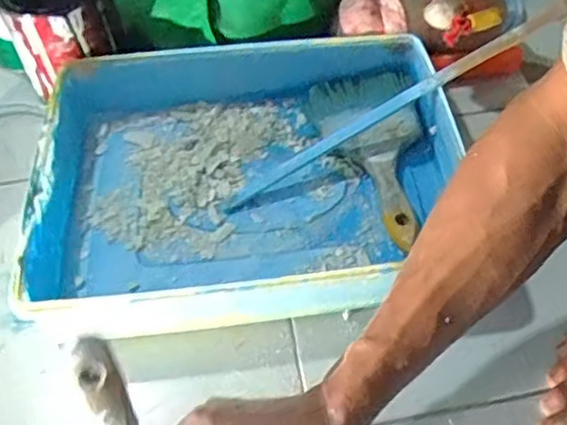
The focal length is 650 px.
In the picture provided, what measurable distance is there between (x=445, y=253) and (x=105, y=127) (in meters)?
0.40

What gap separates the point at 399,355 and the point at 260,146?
31.2cm

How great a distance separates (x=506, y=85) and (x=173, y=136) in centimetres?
36.5

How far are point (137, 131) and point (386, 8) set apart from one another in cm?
27.7

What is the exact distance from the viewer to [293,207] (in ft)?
1.94

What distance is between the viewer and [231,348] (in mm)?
512

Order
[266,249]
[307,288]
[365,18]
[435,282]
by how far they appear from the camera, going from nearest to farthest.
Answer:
[435,282] → [307,288] → [266,249] → [365,18]

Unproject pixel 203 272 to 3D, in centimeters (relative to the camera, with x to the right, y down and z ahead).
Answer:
(-6.5, 5.0, 55.3)

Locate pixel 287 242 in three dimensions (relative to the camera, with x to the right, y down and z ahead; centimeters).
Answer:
(0.5, 2.6, 56.8)

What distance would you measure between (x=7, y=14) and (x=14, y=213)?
0.18 meters

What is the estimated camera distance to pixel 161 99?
65.9 cm

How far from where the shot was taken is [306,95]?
0.67 metres

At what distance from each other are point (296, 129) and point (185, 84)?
118mm

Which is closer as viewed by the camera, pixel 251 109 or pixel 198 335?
pixel 198 335

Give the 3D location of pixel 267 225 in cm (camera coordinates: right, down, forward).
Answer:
(-1.2, 1.1, 58.0)

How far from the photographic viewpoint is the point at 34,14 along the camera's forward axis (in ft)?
1.98

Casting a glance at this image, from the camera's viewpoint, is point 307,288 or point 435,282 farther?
point 307,288

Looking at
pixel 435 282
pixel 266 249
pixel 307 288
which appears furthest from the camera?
pixel 266 249

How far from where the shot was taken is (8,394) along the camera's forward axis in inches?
19.94

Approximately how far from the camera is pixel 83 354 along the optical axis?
14.94 inches

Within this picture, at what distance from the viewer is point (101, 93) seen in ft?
2.10

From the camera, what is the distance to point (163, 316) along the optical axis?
0.49 m
